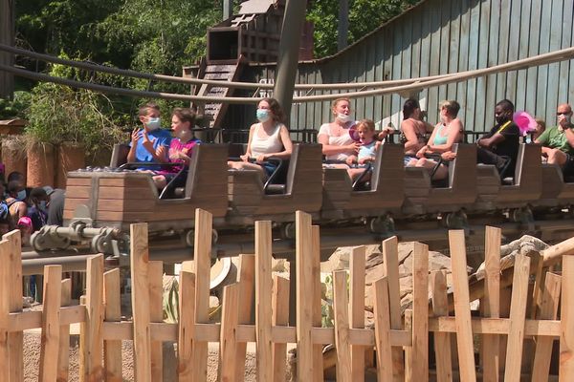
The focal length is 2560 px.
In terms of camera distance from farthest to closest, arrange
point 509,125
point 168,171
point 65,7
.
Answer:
point 65,7 > point 509,125 > point 168,171

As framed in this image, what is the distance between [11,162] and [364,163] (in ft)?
40.0

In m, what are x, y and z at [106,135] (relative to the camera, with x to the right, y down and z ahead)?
(-2.11, -0.65, 29.97)

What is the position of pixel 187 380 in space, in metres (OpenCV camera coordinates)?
(-0.41, 0.78, 10.58)

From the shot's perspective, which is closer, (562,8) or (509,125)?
(509,125)

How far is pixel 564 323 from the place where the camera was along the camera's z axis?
1041 centimetres

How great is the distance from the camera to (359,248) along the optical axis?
35.5 ft

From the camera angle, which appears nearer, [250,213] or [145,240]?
[145,240]

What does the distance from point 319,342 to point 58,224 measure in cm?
594

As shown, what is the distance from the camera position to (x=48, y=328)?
32.6 feet

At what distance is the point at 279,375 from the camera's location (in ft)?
35.5

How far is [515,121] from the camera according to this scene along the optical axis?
68.9 feet

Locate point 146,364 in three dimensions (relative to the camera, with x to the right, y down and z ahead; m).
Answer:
(-0.57, 0.70, 10.38)

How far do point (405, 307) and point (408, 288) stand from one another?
2270mm

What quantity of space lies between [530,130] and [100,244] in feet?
25.7

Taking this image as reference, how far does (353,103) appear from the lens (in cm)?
3484

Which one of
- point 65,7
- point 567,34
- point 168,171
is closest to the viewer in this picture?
point 168,171

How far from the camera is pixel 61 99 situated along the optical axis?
100ft

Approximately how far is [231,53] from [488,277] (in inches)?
1116

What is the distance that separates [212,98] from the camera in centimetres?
1858

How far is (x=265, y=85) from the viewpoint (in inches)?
798

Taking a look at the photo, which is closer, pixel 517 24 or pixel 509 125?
pixel 509 125

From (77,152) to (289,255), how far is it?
13268 mm
